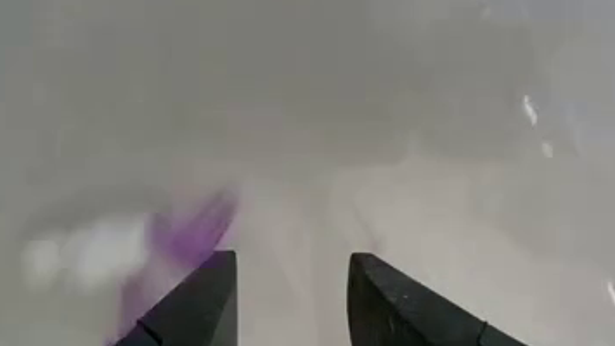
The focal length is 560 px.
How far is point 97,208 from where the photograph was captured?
0.471 ft

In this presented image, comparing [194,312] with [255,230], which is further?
[255,230]

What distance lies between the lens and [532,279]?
0.15 meters

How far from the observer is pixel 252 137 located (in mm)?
138

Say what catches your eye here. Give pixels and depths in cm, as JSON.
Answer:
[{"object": "trinket", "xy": [165, 248], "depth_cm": 14.8}]

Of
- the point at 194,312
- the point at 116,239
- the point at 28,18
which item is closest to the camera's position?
the point at 194,312

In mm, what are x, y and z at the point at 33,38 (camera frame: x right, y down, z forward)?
(-65, -32, 128)

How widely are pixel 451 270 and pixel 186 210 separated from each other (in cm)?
7.2

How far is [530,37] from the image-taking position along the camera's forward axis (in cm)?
13.2

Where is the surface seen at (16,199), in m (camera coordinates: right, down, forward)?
(-0.077, 0.007, 0.142)

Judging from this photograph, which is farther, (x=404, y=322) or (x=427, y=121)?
(x=427, y=121)

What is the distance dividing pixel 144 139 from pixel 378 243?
0.07 metres

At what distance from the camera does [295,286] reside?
0.502 ft

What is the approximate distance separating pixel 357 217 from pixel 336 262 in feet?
0.05

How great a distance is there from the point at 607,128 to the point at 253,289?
9.6 cm

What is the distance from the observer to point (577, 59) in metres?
0.13

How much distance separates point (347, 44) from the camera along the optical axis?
0.13 m

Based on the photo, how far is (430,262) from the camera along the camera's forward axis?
15.1cm
